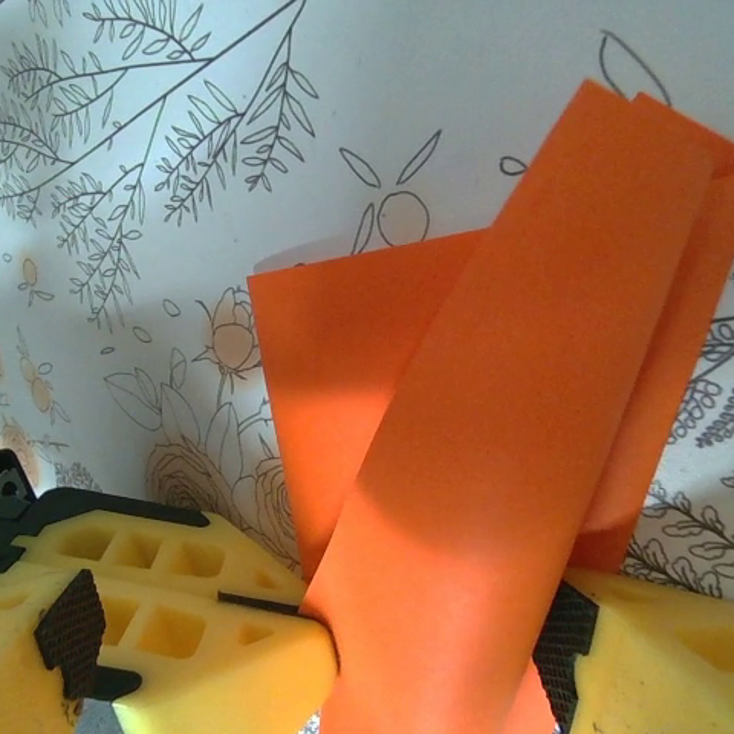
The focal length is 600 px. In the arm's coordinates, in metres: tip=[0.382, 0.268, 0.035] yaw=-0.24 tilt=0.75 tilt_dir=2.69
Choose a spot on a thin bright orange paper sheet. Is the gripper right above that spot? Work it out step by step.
Thin bright orange paper sheet: pixel (479, 386)
Where the gripper would land: (346, 574)
Offset right in the image ≈ 0.021 m
Offset up in the image ≈ 0.037 m
Image right, in the arm's axes = (cos(yaw), sin(yaw)) = (cos(-0.24), sin(-0.24)) = (0.971, -0.238)
Image up, in the arm's axes = (-sin(yaw), cos(yaw)) = (0.238, 0.971)
Move = offset right · image right + offset up · image up = 0.021 · (0.971, -0.238) + 0.037 · (0.238, 0.971) = (0.029, 0.031) m
Goal = tip + move = (0.382, 0.268) + (0.029, 0.031) = (0.411, 0.299) m
Distance to move = √(0.029² + 0.031²) = 0.042 m
Lined up (within 0.02 m)? 0.042 ≥ 0.02, so no
